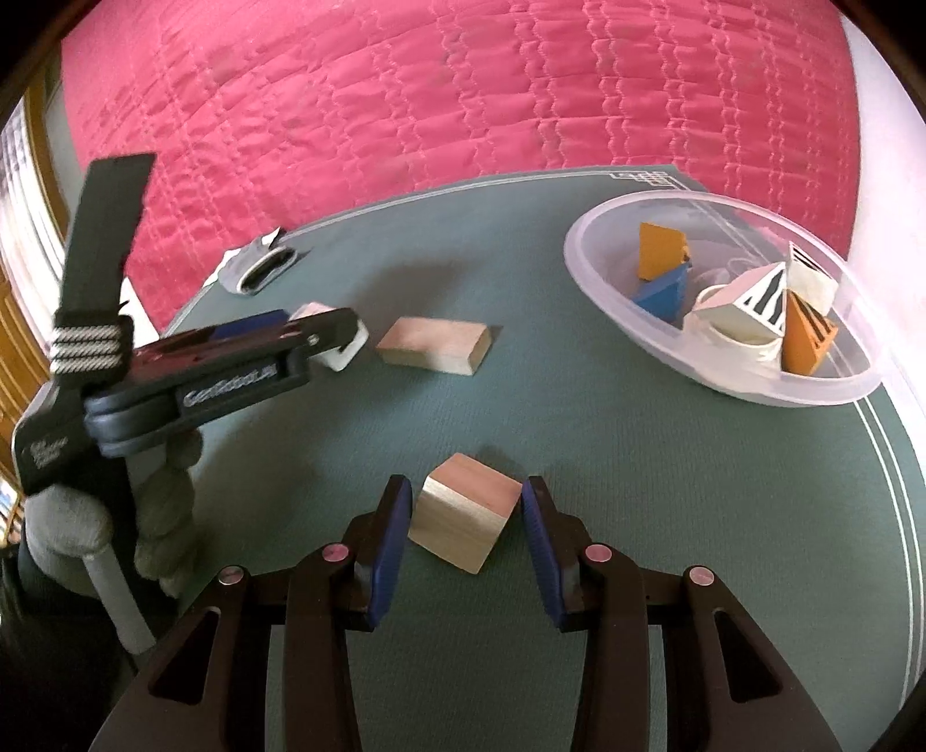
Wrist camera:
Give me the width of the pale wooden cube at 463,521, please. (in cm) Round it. 3 cm
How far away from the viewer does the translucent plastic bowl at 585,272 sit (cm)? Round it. 17 cm
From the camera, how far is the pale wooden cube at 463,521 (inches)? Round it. 4 in
